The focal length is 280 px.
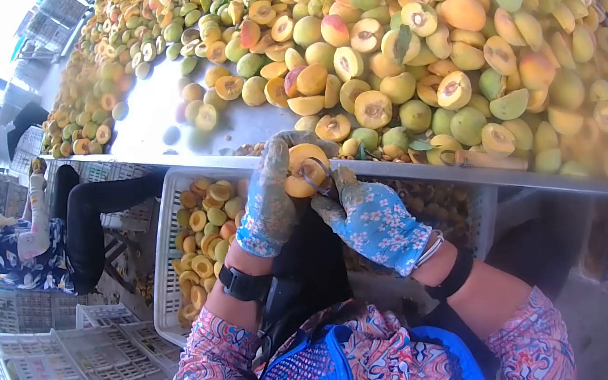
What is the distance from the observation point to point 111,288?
115.2 centimetres

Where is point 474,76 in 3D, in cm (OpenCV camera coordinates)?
(27.5, -18.0, 35.9)

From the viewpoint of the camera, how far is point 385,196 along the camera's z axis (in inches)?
11.53

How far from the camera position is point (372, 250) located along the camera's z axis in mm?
284

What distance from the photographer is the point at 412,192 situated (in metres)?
0.65

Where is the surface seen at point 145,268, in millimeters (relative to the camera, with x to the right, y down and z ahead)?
(-724, 363, 1091)

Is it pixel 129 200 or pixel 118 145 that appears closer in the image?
pixel 118 145

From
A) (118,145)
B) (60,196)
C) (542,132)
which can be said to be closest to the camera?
(542,132)

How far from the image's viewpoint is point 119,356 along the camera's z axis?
582mm

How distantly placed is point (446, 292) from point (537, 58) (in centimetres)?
35.4

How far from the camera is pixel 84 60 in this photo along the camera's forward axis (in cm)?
100.9

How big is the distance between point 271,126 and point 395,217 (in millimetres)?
320

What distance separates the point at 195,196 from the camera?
2.731ft

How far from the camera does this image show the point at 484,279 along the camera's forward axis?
0.783 ft

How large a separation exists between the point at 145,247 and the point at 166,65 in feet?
2.68

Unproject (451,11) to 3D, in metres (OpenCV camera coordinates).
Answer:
(0.209, -0.248, 0.291)

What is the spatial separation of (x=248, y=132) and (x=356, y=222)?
0.33m

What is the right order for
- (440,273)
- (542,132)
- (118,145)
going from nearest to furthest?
(440,273)
(542,132)
(118,145)

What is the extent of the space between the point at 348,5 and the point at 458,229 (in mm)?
561

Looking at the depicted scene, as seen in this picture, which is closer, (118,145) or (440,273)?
(440,273)

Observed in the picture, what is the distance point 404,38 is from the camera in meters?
0.34

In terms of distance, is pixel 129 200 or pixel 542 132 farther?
pixel 129 200

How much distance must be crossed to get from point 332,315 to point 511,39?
51.2cm
